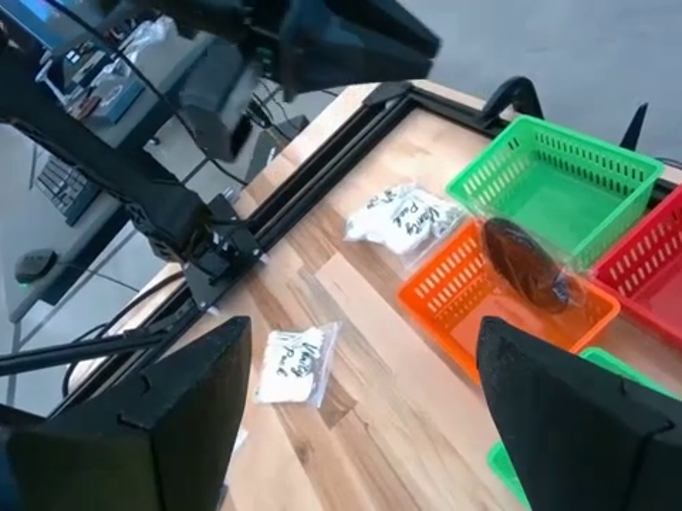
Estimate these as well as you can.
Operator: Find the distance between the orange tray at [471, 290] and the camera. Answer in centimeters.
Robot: Looks like 46.0 cm.
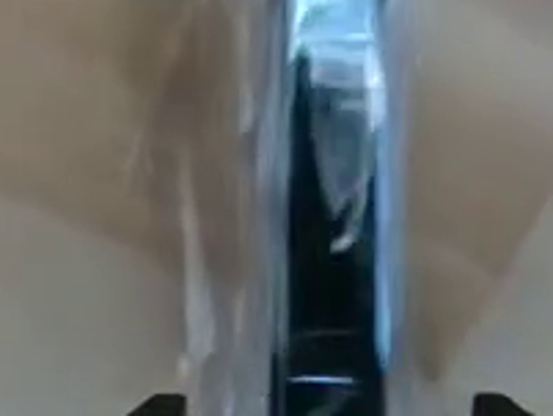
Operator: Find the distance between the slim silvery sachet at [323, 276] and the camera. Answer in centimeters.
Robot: Looks like 10.7 cm.
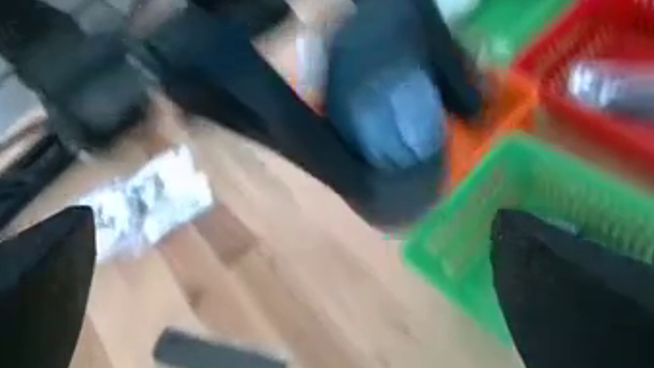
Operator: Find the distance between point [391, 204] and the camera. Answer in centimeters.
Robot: Looks like 22.2 cm.
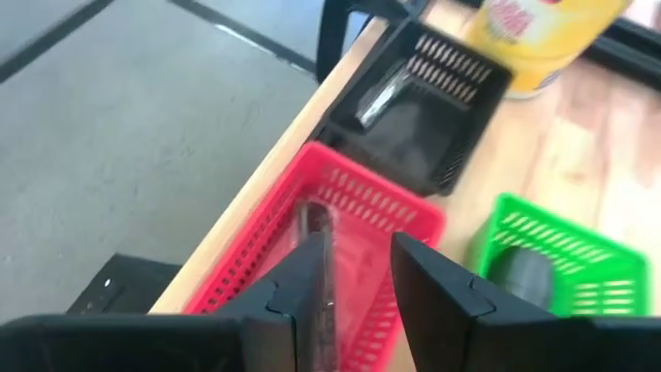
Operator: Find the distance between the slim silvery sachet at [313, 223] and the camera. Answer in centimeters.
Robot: Looks like 25.9 cm.
